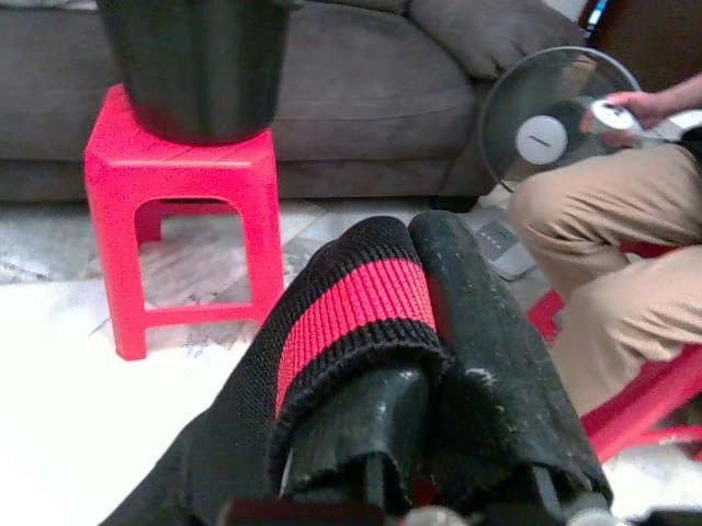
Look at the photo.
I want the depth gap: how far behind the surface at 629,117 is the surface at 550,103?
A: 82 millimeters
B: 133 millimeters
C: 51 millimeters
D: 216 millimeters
D: 216 millimeters
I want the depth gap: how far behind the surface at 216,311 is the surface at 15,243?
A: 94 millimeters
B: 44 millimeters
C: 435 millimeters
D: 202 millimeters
D: 202 millimeters
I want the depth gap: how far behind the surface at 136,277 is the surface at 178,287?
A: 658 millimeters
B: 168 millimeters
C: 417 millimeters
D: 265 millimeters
D: 265 millimeters
